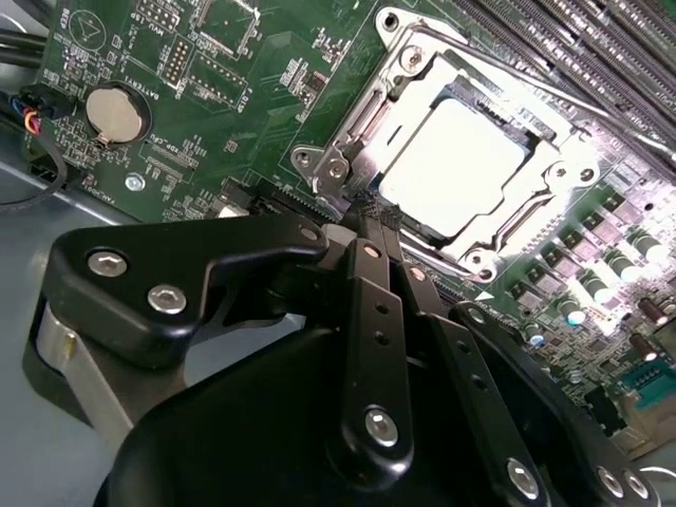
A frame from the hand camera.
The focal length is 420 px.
**How far does the camera sit from the point at (296, 202), in m? Leave out the unit.**
0.170

**Find the depth of the point at (420, 431). Measure in m. Leave out the unit.**
0.074

**ok so the point at (673, 374) and the point at (184, 202), which one is further away from the camera in this shot**
point at (673, 374)

**Seen from the camera, which is farther off, the point at (673, 260) or the point at (277, 439)?**
point at (673, 260)

**distance camera the point at (532, 376)
Measure in m. Leave out the unit.**
0.100

